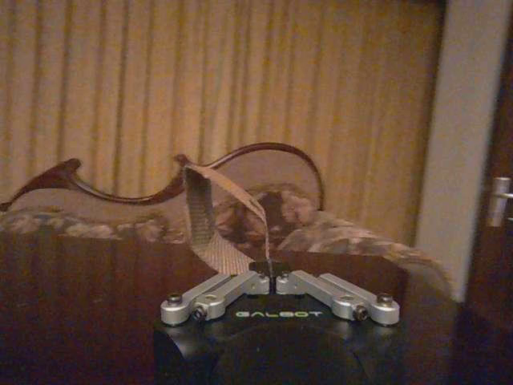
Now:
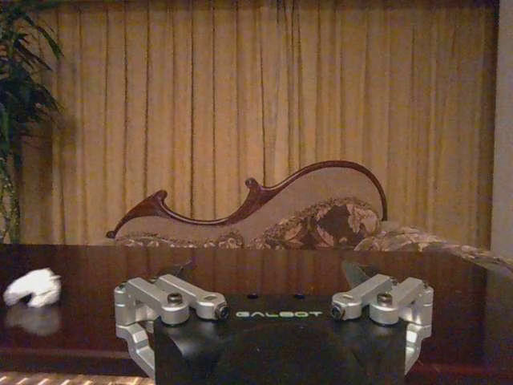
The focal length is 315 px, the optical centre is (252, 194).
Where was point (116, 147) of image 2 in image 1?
[24, 102]
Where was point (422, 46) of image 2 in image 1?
[373, 35]
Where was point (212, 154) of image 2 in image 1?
[142, 123]
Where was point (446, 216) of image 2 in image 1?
[378, 210]
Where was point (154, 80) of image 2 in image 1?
[76, 27]
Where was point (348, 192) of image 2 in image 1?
[285, 178]
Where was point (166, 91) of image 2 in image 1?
[91, 43]
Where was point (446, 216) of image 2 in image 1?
[379, 209]
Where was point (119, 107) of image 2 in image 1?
[29, 53]
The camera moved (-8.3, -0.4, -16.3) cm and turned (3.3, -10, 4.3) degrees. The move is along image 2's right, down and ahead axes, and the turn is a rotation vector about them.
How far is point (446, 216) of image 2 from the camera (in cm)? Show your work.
Same point in image 1: (378, 210)
Lens distortion: small
Without the rotation = (378, 210) rotated by (-3.3, 10, -4.3) degrees = (450, 218)
Disparity in x = 450 - 446 = 4 px, too small to triangulate
Estimated depth: about 236.6 cm
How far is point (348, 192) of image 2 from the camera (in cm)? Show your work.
Same point in image 1: (285, 178)
Lens distortion: small
Without the rotation = (285, 178) rotated by (-3.3, 10, -4.3) degrees = (341, 191)
Disparity in x = 341 - 348 = -7 px, too small to triangulate
Estimated depth: about 181.6 cm
